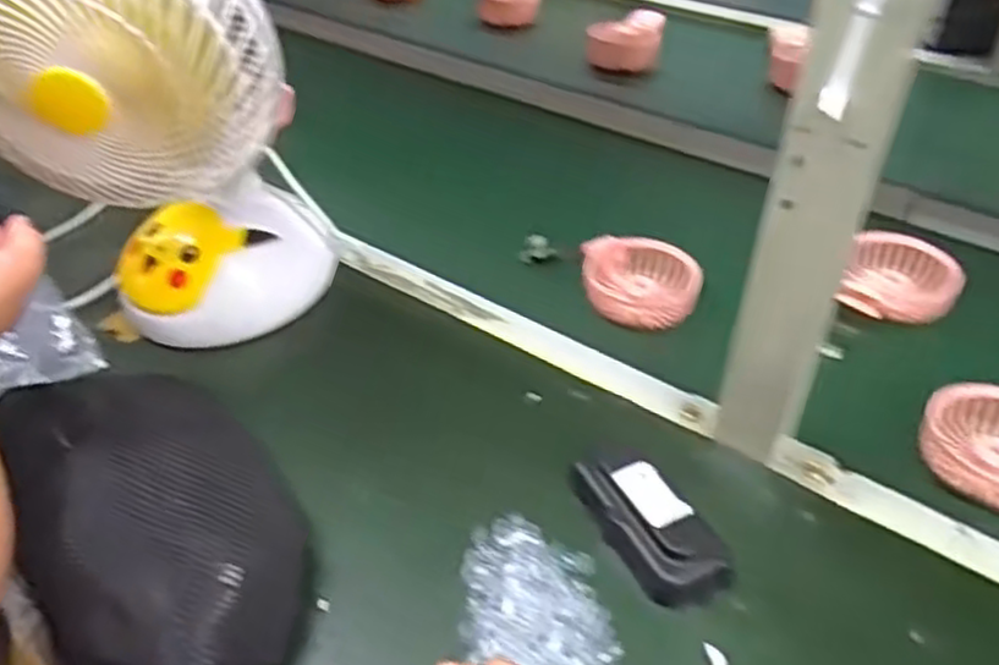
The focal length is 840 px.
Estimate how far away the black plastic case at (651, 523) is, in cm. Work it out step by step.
Endpoints: (594, 459), (704, 602)
True size ≈ 10.5 cm
Size in the image = √((704 - 594)² + (602 - 459)²) = 180 px
Depth = focal length × true size / size in the image = 840 × 10.5 / 180 = 49.0 cm
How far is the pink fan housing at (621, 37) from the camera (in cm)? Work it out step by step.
Endpoints: (586, 40), (662, 40)
True size ≈ 10.6 cm
Size in the image = 662 - 586 = 76 px
Depth = focal length × true size / size in the image = 840 × 10.6 / 76 = 117.2 cm
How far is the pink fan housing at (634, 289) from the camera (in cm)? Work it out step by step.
Endpoints: (581, 281), (703, 281)
True size ≈ 10.2 cm
Size in the image = 703 - 581 = 122 px
Depth = focal length × true size / size in the image = 840 × 10.2 / 122 = 70.2 cm
